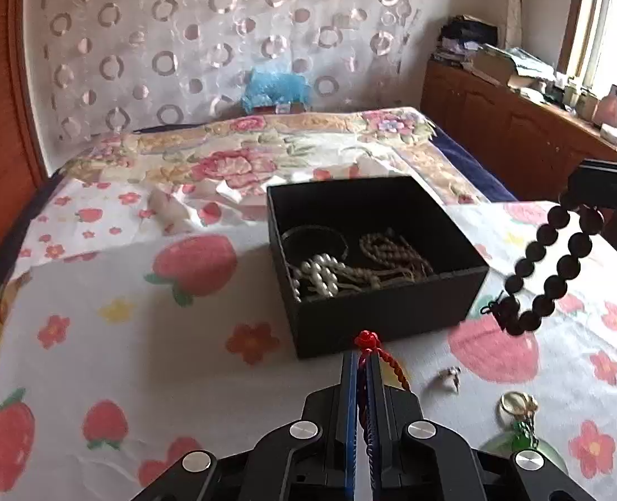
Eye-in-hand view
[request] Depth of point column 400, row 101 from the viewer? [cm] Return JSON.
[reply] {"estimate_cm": 206.5}
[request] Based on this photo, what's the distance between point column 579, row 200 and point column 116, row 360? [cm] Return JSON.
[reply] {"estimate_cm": 29.1}
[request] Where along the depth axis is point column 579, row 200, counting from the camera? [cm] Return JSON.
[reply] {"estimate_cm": 12.1}
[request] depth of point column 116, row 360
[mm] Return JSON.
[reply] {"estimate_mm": 206}
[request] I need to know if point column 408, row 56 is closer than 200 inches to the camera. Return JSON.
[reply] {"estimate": true}
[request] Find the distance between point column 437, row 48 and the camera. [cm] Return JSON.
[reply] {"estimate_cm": 186.2}
